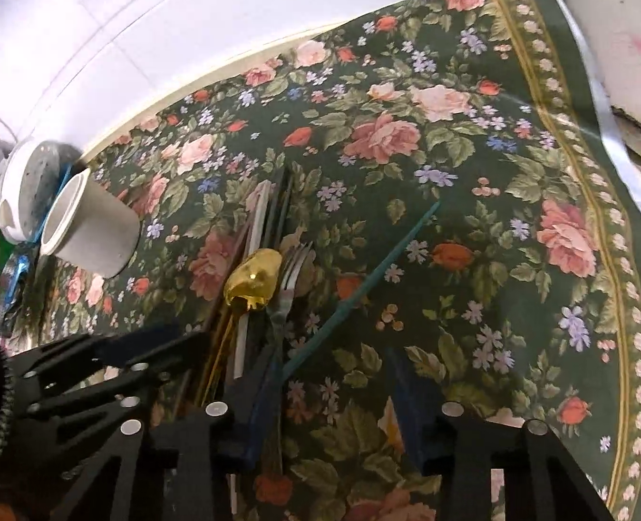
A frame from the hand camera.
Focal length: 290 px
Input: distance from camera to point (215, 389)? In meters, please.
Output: About 0.178 m
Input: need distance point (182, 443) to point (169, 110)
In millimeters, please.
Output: About 440 mm
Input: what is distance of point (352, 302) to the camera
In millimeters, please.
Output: About 167 mm
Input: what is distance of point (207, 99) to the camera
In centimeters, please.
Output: About 33.8 cm
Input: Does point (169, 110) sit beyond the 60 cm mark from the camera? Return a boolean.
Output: False
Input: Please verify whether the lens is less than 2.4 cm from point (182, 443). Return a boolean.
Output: False
